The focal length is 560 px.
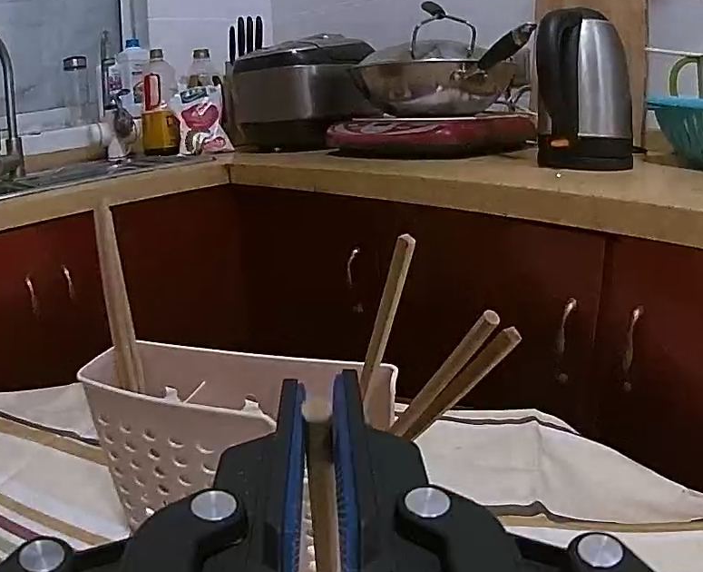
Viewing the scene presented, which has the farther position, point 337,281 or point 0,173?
point 0,173

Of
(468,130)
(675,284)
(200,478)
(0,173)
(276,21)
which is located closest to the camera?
(200,478)

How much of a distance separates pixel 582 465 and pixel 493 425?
9.8 cm

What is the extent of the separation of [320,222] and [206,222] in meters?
0.257

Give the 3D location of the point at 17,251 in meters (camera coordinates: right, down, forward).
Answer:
(-0.519, -0.050, 0.756)

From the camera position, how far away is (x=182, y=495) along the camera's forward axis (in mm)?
304

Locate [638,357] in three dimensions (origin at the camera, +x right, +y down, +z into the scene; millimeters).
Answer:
(318, 81, 557)

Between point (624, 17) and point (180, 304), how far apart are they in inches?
40.21

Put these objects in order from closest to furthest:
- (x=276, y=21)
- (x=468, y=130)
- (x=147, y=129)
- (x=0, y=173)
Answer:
(x=468, y=130), (x=0, y=173), (x=147, y=129), (x=276, y=21)

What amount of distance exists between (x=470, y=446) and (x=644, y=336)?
23.8cm

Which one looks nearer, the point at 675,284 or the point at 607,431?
the point at 675,284

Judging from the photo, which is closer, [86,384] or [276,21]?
[86,384]

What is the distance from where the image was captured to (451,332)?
74.0cm

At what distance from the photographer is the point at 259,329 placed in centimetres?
110.0

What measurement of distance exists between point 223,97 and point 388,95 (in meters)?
0.501

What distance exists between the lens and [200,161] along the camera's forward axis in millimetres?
1038

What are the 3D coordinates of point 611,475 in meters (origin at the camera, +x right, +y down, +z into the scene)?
(0.232, 0.169, 0.437)

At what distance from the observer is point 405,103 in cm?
93.6

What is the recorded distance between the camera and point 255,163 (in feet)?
3.237

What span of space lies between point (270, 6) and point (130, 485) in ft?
5.546

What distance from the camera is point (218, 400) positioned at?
0.346 m

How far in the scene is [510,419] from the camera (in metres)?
0.522

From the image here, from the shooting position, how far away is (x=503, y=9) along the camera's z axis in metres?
1.114
